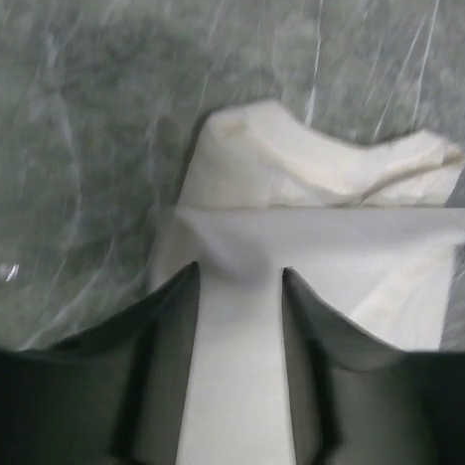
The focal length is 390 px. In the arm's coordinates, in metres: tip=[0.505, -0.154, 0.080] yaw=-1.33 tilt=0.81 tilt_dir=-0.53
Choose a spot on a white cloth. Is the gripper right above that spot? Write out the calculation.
White cloth: pixel (278, 196)
Where the gripper would land: (178, 234)
Gap right in the image ≈ 0.064 m
Gap up in the image ≈ 0.009 m
Image right, in the arm's axes = (cos(yaw), sin(yaw)) = (cos(-1.33), sin(-1.33)) = (0.238, -0.971)
Image up, in the arm's axes = (-sin(yaw), cos(yaw)) = (0.971, 0.238)
Move = gap right × image right + gap up × image up = 0.064 × (0.238, -0.971) + 0.009 × (0.971, 0.238) = (0.024, -0.060) m
Goal = tip + move = (0.505, -0.154) + (0.024, -0.060) = (0.529, -0.214) m
Length of the move = √(0.024² + (-0.060)²) = 0.065 m
Lined up (within 0.02 m)? 0.065 ≥ 0.02, so no
